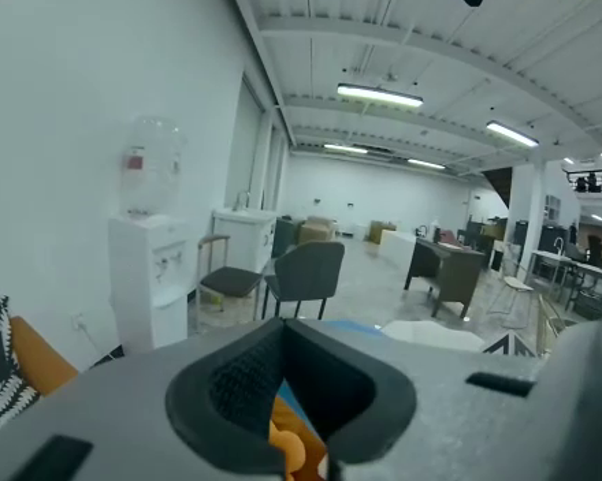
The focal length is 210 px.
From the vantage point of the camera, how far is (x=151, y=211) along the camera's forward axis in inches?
30.78

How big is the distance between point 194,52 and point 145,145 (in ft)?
2.943

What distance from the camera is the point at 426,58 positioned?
1.653 m

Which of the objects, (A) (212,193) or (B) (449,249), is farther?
(B) (449,249)

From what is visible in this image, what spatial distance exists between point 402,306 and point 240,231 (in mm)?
1977

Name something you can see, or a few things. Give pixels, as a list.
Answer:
- orange patterned pillow (296, 454)
- water dispenser (151, 271)

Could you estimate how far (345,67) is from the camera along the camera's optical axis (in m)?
2.163

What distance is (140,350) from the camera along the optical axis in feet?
2.747

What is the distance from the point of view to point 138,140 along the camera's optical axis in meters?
0.661

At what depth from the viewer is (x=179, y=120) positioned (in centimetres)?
104.2

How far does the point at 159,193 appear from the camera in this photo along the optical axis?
0.783m

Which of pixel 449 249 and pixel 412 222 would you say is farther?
pixel 412 222

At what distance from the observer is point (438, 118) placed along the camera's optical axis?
3.085 m

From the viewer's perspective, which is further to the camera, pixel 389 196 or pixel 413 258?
pixel 389 196

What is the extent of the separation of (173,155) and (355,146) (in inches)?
166.82

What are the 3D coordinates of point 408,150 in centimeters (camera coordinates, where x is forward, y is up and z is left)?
(418.6, 196.4, -246.6)

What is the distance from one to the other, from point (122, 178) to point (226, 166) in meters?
1.257

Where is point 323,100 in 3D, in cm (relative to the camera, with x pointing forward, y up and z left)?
(315.2, 244.4, -44.5)
